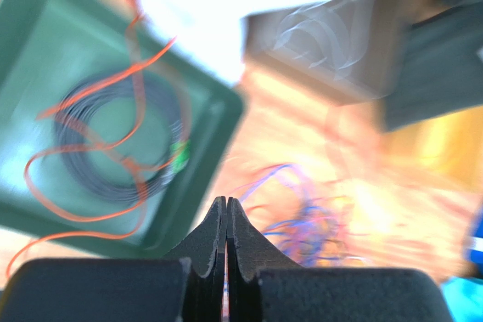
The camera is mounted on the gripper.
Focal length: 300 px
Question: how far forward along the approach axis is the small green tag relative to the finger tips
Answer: 14.3 cm

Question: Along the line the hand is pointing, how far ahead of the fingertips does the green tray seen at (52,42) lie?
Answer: 17.2 cm

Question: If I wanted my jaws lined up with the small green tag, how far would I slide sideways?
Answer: Left 5.0 cm

